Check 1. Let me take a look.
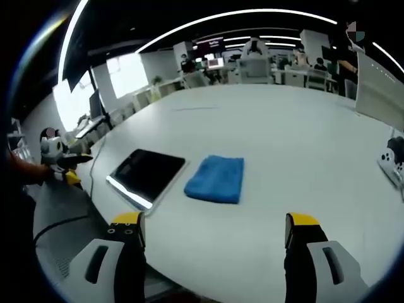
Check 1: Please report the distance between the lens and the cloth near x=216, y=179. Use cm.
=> Roughly 23.3 centimetres
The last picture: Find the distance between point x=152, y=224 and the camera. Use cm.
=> Roughly 19.5 centimetres
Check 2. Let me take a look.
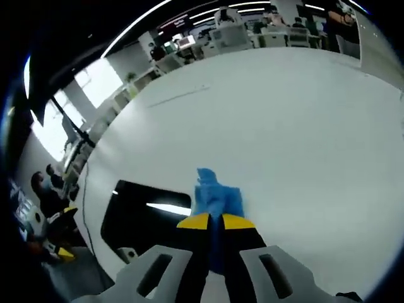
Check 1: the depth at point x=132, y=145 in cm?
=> Roughly 45.0 centimetres
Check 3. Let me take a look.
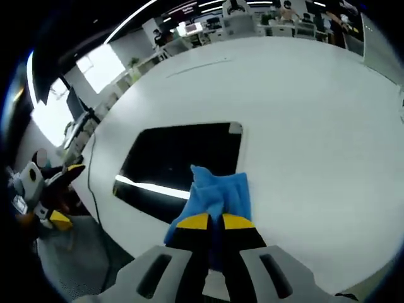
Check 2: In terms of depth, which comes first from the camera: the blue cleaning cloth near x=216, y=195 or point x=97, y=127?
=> The blue cleaning cloth near x=216, y=195
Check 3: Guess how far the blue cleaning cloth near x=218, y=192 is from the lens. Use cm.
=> Roughly 11.2 centimetres
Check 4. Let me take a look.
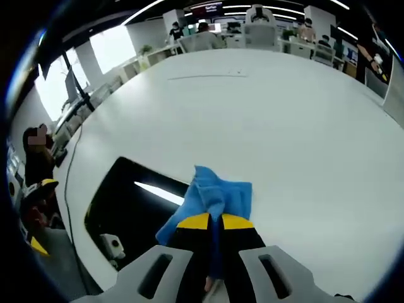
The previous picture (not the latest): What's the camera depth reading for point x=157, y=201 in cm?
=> Roughly 16.4 centimetres
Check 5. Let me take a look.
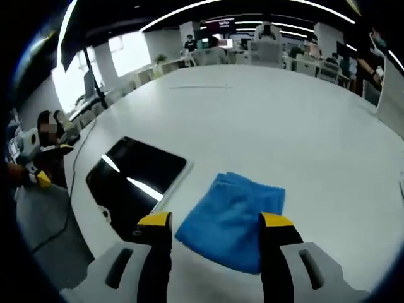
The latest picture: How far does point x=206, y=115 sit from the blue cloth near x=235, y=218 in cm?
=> Roughly 24.3 centimetres
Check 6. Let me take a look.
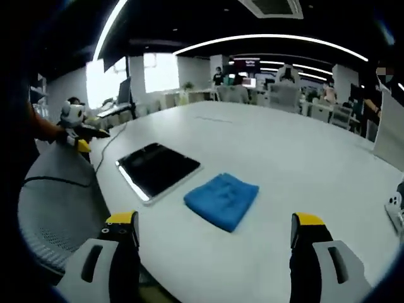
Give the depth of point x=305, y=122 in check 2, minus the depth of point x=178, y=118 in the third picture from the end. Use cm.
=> -6.1 centimetres
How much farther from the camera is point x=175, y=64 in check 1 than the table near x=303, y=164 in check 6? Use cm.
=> 489.9 centimetres
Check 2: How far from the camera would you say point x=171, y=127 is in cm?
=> Roughly 32.5 centimetres
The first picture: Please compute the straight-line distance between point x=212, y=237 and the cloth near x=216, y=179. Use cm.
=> Roughly 10.2 centimetres
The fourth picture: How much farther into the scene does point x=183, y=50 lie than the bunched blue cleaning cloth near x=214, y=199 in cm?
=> Roughly 130.0 centimetres
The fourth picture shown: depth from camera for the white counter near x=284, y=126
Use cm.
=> Roughly 19.2 centimetres
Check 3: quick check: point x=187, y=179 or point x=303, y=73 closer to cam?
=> Point x=187, y=179
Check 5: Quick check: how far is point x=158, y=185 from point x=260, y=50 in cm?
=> Roughly 203.6 centimetres
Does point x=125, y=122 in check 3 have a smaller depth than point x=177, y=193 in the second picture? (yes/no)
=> No
